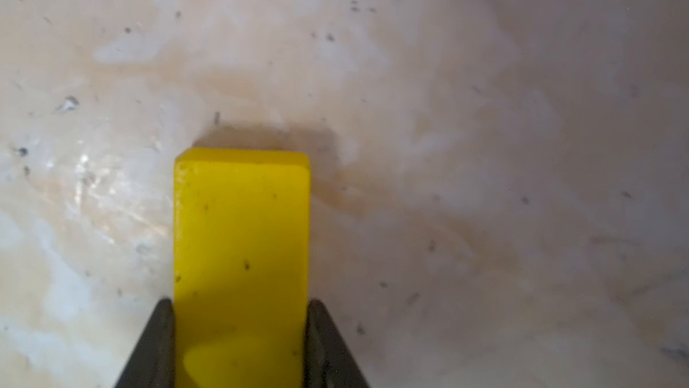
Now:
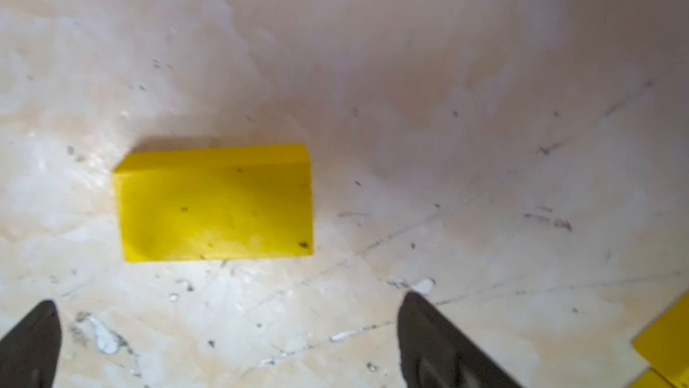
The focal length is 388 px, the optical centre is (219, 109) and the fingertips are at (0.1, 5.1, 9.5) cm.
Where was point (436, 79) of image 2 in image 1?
out of view
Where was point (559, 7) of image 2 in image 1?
out of view
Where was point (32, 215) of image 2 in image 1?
[150, 204]
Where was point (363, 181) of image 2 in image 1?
[635, 192]
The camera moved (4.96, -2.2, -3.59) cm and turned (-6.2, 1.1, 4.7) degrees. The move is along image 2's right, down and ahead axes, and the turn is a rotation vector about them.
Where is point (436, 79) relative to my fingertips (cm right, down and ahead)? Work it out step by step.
Same point in image 1: out of view, so can't triangulate
Estimated depth ≈ 12.3 cm
Right of the camera = (x − centre x) × depth ÷ focal length = (436 − 219) × 12.3 ÷ 388 = 6.9 cm
Down from the camera = (y − centre y) × depth ÷ focal length = (79 − 109) × 12.3 ÷ 388 = -1.0 cm
From the fingertips = (right, down, depth) − fingertips = (6.9, -1.0, 12.3) − (0.1, 5.1, 9.5) = (6.8, -6.1, 2.8) cm
Would the fingertips close on that exact spot? no
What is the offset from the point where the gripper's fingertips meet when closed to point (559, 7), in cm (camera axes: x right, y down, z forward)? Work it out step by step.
Same point in image 1: out of view, so can't triangulate
Estimated depth ≈ 11.7 cm
Right of the camera ≈ 10.3 cm
Down from the camera ≈ -2.9 cm
From the fingertips = (right, down, depth) − fingertips = (10.3, -2.9, 11.7) − (0.1, 5.1, 9.5) = (10.2, -8.0, 2.2) cm
Would the fingertips close on that exact spot? no
